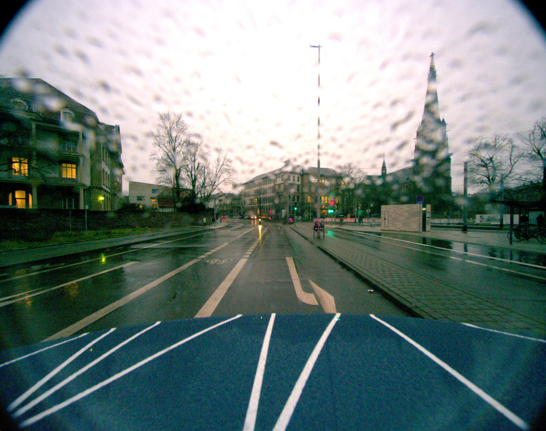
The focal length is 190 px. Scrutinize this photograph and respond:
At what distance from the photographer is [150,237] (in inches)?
595

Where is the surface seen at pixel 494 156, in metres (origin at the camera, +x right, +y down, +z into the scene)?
(51.56, -14.31, 44.95)

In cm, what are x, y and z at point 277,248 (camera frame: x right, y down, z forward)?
(20, 163, 1021)

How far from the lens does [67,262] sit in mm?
8222

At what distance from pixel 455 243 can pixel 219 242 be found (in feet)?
49.2

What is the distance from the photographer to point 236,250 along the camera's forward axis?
10.0 m

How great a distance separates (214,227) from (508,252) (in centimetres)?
2994

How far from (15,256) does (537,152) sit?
237ft

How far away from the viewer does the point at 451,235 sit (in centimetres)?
1714

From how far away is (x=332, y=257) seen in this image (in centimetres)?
705

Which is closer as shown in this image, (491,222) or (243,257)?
(243,257)

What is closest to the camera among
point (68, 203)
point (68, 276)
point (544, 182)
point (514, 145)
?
point (68, 276)

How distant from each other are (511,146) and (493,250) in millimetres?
54321

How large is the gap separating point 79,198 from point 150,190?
5354cm

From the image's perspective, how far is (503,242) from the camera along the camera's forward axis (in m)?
12.3

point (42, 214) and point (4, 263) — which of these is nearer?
point (4, 263)

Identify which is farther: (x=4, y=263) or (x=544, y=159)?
(x=544, y=159)

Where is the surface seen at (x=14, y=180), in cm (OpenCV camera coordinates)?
(-3321, -473, 2448)

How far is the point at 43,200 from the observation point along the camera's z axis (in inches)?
1099

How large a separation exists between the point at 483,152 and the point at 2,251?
71.6m

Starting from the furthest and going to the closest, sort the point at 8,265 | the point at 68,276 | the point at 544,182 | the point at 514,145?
the point at 514,145, the point at 544,182, the point at 8,265, the point at 68,276

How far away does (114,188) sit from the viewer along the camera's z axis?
41.1m

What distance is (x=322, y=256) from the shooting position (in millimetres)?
7831
